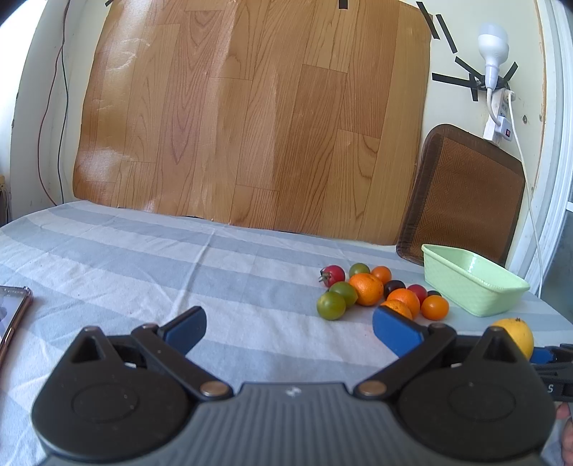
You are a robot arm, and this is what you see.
**How far away from the viewer does the spot at (357, 348) sit in millimetres? Just the number.**
219

**I want to know how far the spot at (102, 169) is from the camera. [millimetres] Just the number.**
468

**What's the difference between how far the spot at (317, 215) is and how far the spot at (476, 400) is from the camera in millimetres? Just the number.**
497

**How far back from the lens is the spot at (291, 82) in millimetres? Just the number.**
447

**How far is the spot at (102, 169) located from the spot at (212, 228) in millimetres? Just the number.**
319

**How far away from the viewer does the spot at (212, 228) sit in millimetres? Just the number.**
459

**How far from the spot at (317, 215) is the spot at (357, 348) in millimetres? Just the number.**
358

**Can you tell how far the spot at (340, 42) is from the camera in millimetres? Just the number.**
414

